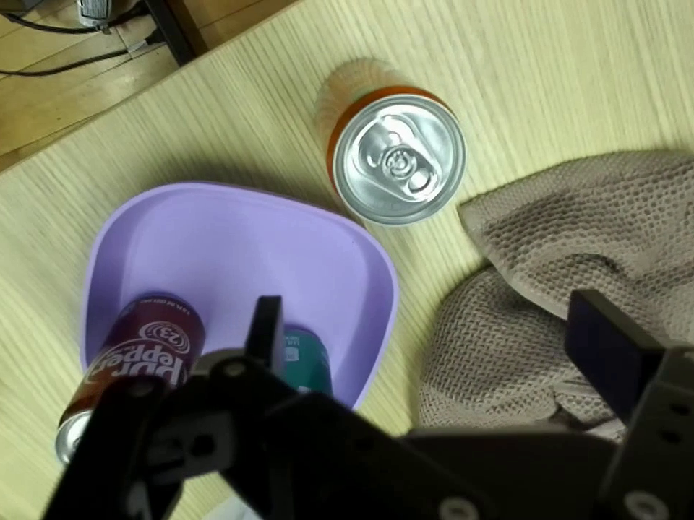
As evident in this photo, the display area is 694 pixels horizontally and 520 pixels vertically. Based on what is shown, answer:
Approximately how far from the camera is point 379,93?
20.2cm

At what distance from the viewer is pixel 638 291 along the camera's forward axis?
0.358 metres

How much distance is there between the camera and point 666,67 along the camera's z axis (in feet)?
1.020

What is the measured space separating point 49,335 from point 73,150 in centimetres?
13.0

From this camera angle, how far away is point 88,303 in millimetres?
304

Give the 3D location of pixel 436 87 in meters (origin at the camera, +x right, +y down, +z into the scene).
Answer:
(0.050, -0.098, 0.301)

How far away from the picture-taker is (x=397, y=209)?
0.716ft

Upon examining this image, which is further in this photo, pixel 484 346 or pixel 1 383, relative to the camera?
pixel 1 383

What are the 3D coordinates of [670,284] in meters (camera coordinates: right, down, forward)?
(0.222, 0.017, 0.372)

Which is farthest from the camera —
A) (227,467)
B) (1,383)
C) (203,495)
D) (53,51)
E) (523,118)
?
(53,51)

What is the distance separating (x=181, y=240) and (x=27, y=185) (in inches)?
3.60

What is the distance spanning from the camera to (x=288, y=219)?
0.322 m

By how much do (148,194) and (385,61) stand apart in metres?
0.148

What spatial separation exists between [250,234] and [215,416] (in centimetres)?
22.8

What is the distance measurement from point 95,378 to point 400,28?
0.794 feet

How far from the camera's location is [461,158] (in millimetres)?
213

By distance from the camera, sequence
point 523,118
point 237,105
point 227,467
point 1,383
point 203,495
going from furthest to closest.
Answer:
point 203,495, point 1,383, point 523,118, point 237,105, point 227,467

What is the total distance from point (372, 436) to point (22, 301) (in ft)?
1.063

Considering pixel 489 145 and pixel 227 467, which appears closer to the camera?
pixel 227 467

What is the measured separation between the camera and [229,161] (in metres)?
0.306

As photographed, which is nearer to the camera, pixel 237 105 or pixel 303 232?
pixel 237 105

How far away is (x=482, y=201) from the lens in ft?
1.082

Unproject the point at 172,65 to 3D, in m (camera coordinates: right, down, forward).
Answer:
(-0.318, -0.354, 0.943)
